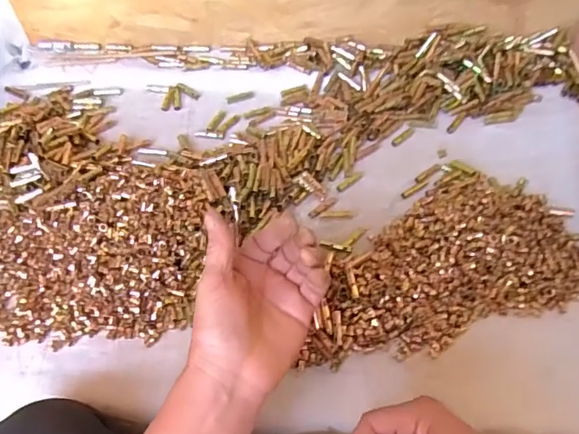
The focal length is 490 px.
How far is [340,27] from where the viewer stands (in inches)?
30.14

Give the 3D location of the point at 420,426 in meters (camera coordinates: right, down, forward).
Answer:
(0.096, 0.156, 0.352)

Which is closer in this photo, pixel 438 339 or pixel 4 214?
pixel 438 339

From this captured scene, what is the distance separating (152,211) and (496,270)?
0.386 metres

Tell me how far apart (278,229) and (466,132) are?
0.412 m

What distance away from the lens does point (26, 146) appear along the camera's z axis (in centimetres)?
64.0

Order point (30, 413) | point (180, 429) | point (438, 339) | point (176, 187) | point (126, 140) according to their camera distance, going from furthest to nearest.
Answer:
point (126, 140)
point (176, 187)
point (438, 339)
point (30, 413)
point (180, 429)

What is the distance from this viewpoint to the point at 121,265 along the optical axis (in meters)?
0.522

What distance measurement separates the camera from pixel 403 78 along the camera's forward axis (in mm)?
750

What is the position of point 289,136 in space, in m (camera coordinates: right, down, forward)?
(-0.003, -0.107, 0.683)

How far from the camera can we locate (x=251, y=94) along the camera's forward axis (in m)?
0.755

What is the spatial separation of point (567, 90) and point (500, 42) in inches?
4.93

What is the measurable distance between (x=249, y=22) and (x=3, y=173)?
1.354 ft

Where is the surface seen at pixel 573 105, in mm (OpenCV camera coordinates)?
(381, -146, 706)

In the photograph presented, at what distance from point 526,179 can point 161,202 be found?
0.464m

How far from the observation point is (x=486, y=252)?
0.545m

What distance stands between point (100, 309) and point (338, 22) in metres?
0.532

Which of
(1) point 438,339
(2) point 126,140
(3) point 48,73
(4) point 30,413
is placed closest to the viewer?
(4) point 30,413

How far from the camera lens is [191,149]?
2.207 feet

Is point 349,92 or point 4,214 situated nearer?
point 4,214

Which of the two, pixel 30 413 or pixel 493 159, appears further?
pixel 493 159

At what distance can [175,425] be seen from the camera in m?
0.326

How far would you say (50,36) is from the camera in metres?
0.778
